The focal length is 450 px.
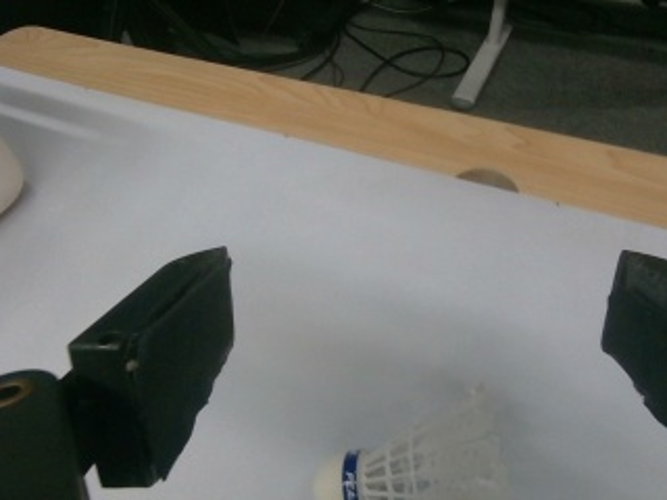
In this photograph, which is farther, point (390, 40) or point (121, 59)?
point (390, 40)

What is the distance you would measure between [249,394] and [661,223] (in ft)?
0.94

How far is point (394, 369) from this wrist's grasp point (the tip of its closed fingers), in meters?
0.13

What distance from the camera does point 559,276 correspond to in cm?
25.2

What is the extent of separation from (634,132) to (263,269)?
1.33 meters

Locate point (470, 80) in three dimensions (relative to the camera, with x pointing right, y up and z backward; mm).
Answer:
(421, 523, -1358)

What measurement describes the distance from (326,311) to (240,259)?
66mm

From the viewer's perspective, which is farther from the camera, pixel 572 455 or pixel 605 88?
pixel 605 88

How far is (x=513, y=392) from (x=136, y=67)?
460mm

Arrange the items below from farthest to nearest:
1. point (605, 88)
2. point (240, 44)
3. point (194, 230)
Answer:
point (240, 44)
point (605, 88)
point (194, 230)

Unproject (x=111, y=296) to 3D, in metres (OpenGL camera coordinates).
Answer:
(-0.128, -0.027, -0.275)

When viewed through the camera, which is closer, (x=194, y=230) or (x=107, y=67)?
(x=194, y=230)

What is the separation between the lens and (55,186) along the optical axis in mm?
339

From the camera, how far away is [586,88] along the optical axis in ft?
4.38

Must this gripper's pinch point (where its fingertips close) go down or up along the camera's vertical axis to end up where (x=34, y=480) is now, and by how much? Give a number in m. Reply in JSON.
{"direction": "down", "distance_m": 0.018}

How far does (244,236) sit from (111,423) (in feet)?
0.76

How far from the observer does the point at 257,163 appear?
1.098 feet

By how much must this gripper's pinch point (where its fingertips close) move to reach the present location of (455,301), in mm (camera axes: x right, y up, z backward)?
(50, -22, -138)

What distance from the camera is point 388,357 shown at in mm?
233

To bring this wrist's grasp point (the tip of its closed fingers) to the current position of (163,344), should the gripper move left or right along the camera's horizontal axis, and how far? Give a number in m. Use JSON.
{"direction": "left", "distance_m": 0.044}

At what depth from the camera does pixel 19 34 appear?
0.53 m

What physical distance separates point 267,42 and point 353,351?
5.043 feet

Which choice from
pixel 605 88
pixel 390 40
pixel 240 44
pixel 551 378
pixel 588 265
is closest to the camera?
pixel 551 378

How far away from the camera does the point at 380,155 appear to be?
1.176 ft

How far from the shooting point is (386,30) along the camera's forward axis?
1.64m

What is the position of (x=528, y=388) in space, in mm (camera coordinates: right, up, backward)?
(96, -68, -215)

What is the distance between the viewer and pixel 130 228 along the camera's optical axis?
307mm
